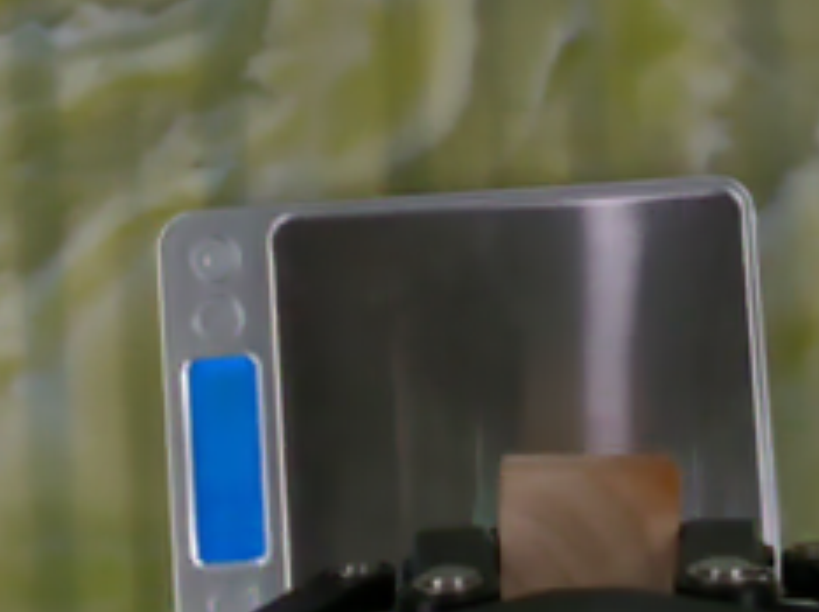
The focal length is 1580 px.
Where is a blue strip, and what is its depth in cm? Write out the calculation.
Pixel: (222, 375)
Opposite edges: (222, 358), (230, 560)
Span in the image = √((230 - 222)² + (560 - 358)²) = 202 px
Actual span ≈ 4.2 cm
Distance from the camera = focal length · actual span / span in the image = 1580 · 4.2 / 202 = 32.9 cm
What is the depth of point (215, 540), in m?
0.33
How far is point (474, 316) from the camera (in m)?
0.33
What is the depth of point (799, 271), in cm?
34.8
